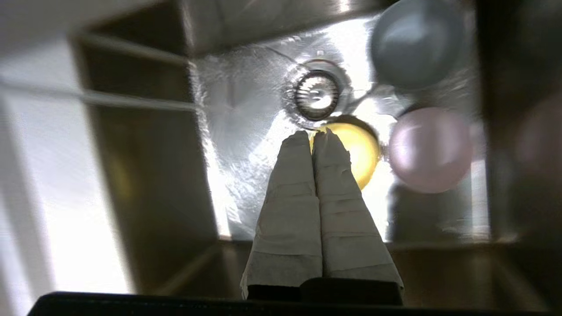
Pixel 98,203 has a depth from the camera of 0.376 metres.
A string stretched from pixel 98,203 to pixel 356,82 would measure 0.412 metres.
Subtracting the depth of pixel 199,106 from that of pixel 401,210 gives -0.081 metres.
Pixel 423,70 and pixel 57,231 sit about 0.584 metres from each other.
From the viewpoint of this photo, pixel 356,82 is 0.443 metres away.
